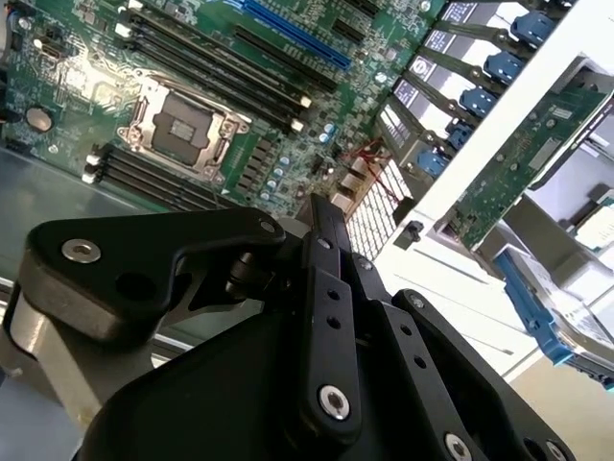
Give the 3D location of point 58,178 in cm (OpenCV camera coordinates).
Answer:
(-22.6, -4.7, 34.3)

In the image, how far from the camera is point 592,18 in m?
0.157

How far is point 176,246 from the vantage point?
3.29 inches

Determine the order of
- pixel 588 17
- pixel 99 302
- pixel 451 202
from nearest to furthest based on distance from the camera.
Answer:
pixel 99 302, pixel 588 17, pixel 451 202

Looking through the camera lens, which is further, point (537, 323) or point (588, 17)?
point (537, 323)

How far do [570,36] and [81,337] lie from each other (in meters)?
0.206

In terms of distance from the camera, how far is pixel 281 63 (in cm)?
30.3

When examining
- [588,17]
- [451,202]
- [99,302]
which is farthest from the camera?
[451,202]

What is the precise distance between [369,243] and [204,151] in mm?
176

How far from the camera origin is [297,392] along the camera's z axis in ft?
0.200

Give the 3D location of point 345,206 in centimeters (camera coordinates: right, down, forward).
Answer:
(3.6, -2.0, 34.0)

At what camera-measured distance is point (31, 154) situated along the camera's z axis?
13.61 inches

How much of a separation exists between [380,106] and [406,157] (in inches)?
4.24

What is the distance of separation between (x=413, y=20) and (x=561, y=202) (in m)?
0.242

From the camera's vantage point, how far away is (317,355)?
6.9cm

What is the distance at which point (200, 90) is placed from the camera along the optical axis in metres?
0.315

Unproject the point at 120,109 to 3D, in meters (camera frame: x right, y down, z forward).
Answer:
(-0.159, -0.104, 0.323)

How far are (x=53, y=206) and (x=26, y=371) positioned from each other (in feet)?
0.957

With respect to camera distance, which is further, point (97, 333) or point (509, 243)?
point (509, 243)

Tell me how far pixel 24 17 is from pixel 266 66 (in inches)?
7.35

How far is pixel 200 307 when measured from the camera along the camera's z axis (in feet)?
0.327

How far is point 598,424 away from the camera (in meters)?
2.099
